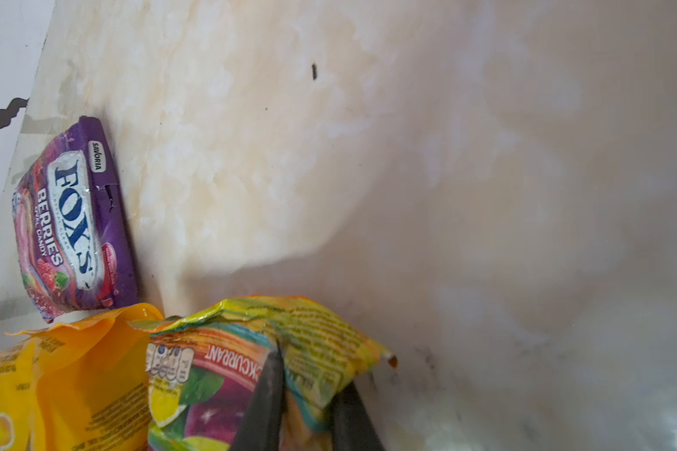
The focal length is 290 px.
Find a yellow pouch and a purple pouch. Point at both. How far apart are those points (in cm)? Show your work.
Yellow pouch: pixel (61, 389), depth ≈ 13.6 cm
Purple pouch: pixel (67, 209), depth ≈ 20.2 cm
Offset in the image plane ≈ 9.2 cm
Depth offset = 20.2 - 13.6 = 6.6 cm
Straight-line distance = √(offset in the image plane² + depth offset²) = √(9.2² + 6.6²) = 11.3 cm
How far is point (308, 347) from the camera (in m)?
0.08
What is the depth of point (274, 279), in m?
0.13
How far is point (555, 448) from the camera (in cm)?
7.4
